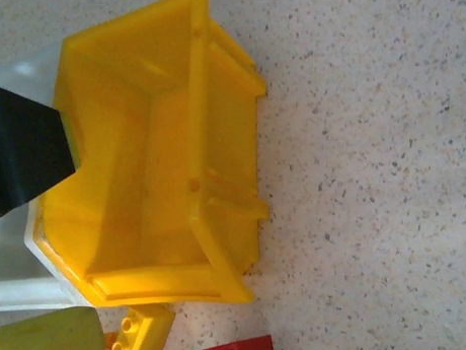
Query: How much approach distance remains between the fingertips and the yellow bin at (153, 222) in inches? Number only.
Result: 7.1
Query: Test item: indicate whether the yellow bin at (153, 222) is located left or right of the gripper.
Result: left
